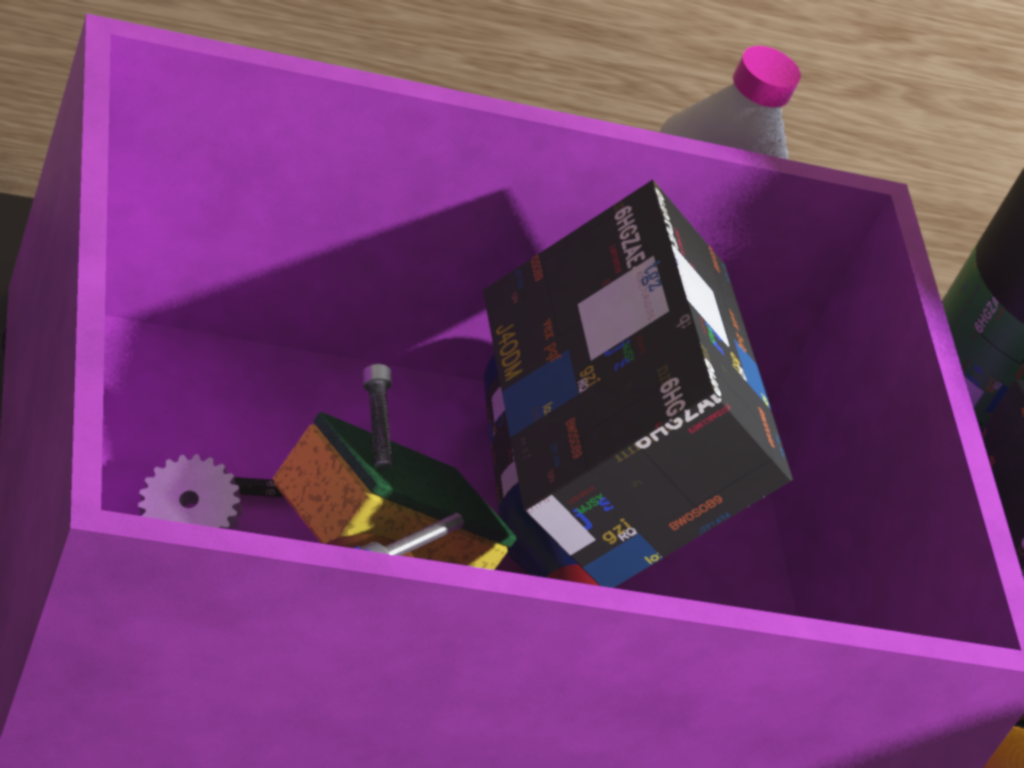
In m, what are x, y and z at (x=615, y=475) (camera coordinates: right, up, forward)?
(0.043, -0.038, 1.106)

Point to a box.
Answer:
[631, 389]

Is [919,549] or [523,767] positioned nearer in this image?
[523,767]

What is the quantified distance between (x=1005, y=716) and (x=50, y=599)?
15.45 inches

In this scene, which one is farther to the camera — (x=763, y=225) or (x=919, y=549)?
(x=763, y=225)

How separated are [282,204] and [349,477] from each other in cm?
15.8

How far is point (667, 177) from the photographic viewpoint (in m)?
1.25

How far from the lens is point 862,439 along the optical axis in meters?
1.26

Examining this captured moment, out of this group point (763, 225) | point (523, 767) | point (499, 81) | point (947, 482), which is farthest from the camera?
point (499, 81)

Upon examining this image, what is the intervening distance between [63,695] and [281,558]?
11.3 cm

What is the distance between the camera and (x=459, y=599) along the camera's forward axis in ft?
3.31

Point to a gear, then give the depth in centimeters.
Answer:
(192, 489), 119.1 centimeters

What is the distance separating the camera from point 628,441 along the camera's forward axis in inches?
43.27

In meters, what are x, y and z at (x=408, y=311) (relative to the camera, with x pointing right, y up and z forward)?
(-0.050, 0.035, 1.301)

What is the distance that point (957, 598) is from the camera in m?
1.14

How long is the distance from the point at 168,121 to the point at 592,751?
34.7 centimetres

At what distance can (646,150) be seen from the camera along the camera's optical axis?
1.24 m

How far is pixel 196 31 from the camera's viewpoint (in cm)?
166.3

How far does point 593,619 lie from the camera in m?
1.02
